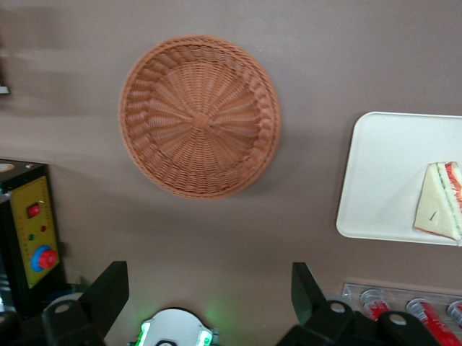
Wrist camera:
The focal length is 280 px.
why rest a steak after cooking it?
Resting helps the meat hold on to its juices when you cut it.

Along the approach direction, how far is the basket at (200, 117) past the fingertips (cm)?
roughly 39.2cm

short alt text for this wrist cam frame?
Tabletop seen from a robot gripper

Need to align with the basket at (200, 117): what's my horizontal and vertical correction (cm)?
left by 4.8cm and up by 10.3cm

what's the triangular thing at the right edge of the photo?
It looks like a wedge-cut sandwich.

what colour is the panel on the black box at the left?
The panel is yellow.

